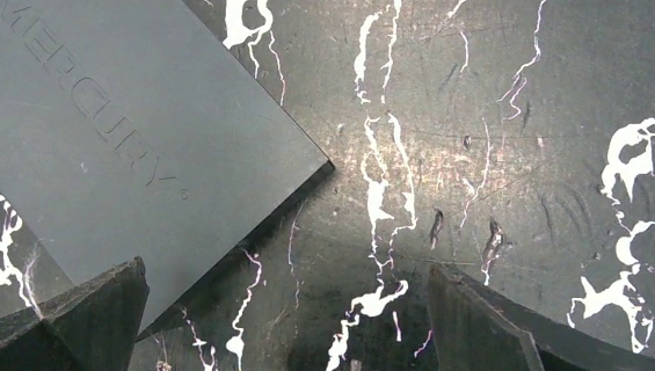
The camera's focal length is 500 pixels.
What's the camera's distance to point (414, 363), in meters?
0.187 m
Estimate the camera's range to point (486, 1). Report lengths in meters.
0.196 m
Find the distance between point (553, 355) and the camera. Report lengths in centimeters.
7.8 cm
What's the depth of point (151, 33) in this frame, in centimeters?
18.1 cm
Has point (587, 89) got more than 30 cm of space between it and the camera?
no
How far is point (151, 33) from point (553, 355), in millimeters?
165 mm
